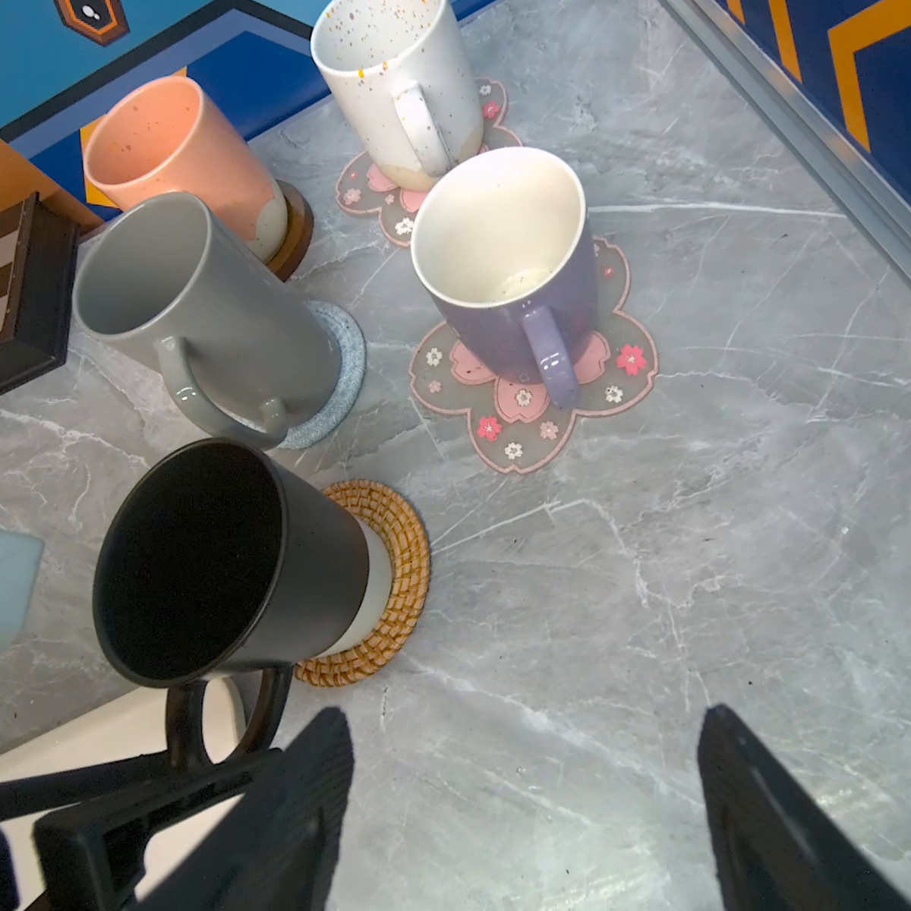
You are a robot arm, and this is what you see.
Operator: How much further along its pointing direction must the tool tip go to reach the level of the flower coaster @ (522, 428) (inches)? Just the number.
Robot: 8.3
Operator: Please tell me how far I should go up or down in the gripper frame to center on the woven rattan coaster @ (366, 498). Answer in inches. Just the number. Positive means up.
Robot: -3.1
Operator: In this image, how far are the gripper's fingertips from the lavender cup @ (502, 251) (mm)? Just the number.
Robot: 262
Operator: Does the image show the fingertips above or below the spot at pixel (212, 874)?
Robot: Above.
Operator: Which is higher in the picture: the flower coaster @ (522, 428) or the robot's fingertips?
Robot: The flower coaster @ (522, 428).
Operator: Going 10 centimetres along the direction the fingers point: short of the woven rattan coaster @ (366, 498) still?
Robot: Yep.
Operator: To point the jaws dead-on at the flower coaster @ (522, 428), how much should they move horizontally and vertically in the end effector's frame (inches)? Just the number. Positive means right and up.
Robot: (0.1, -1.7)
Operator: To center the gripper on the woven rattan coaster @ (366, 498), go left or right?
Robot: left
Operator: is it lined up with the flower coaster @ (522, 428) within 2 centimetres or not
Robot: Nope.
